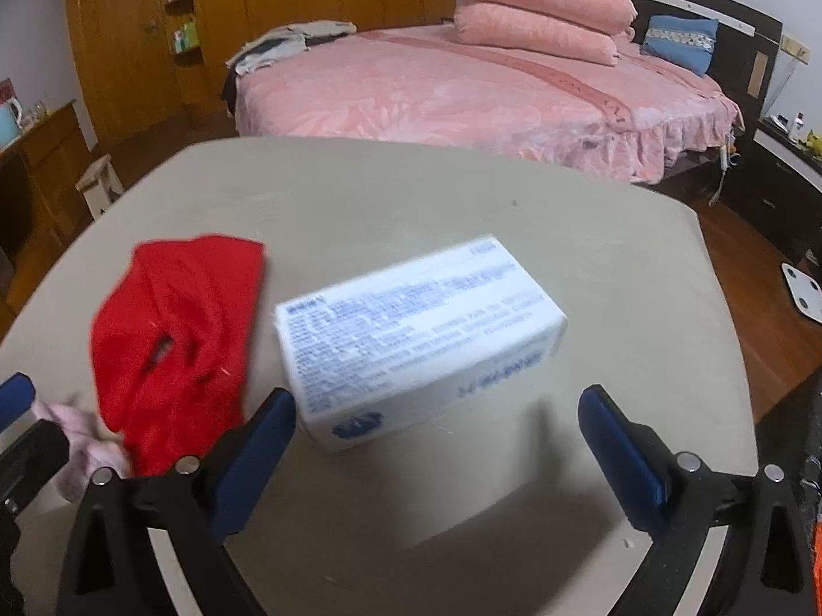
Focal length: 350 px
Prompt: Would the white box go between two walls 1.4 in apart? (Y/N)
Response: N

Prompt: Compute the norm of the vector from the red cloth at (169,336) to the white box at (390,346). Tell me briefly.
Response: Close to 3.8 in.

